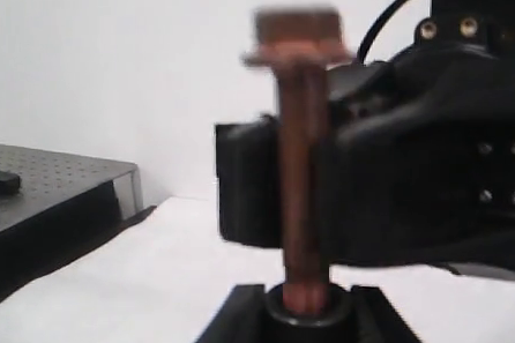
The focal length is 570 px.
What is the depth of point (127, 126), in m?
0.846
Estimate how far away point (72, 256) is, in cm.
73.9
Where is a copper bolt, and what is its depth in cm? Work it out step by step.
Position in the image: (299, 42)
Endpoints: (297, 9), (297, 313)
Size in pixels = 313 - 9 = 304 px
Real size ~ 5.3 cm
Distance = focal length * real size / size in pixels = 570 * 5.3 / 304 = 9.9 cm
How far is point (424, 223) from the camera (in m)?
0.153
